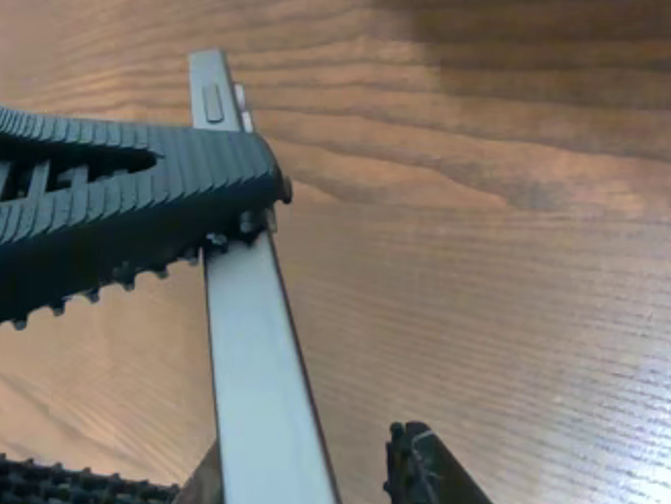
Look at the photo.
Input: How much further from the camera does the surface at (353, 43) appear to be than the surface at (7, 256)?
Options: 221 mm | 850 mm | 346 mm | 543 mm
Output: 221 mm
Input: Quick one: the surface at (200, 98) nearer the lens than the surface at (145, 443)?
Options: Yes | No
Output: Yes
Input: How far from the camera would you say the surface at (639, 443) is?
Options: 108 mm | 30 mm | 207 mm | 57 mm
Output: 207 mm
Input: How far into the scene is the surface at (657, 7), counting from the camera?
Options: 625 mm | 1117 mm | 196 mm | 350 mm
Output: 196 mm
Input: Compute the depth of the surface at (582, 445) in camera coordinates.
Options: 348 mm | 88 mm | 220 mm | 139 mm
Output: 220 mm
Input: Not the pixel distance, the real one: how far is the surface at (582, 445) from the surface at (7, 256)?
Options: 205 mm | 444 mm
Output: 205 mm
